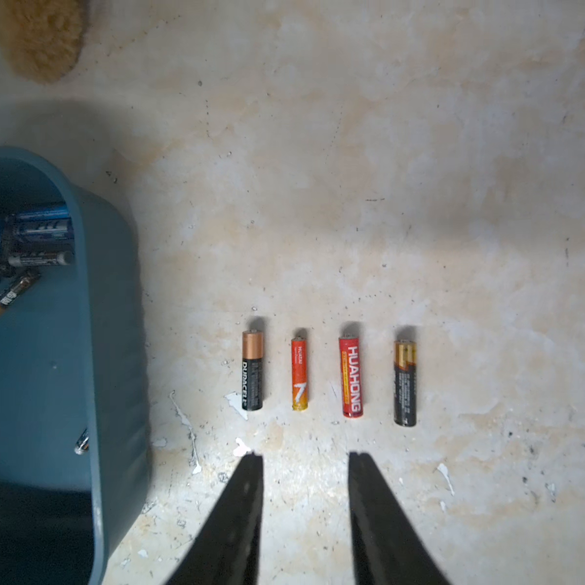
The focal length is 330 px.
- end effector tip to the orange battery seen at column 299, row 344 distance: 120 mm
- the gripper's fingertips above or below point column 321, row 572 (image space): above
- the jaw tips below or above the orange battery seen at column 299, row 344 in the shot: below
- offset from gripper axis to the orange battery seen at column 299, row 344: 1 mm to the right, then 38 mm down
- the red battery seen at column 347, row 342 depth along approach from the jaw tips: 110 mm
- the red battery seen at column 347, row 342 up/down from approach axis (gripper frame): 33 mm down
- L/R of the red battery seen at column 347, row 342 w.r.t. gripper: right
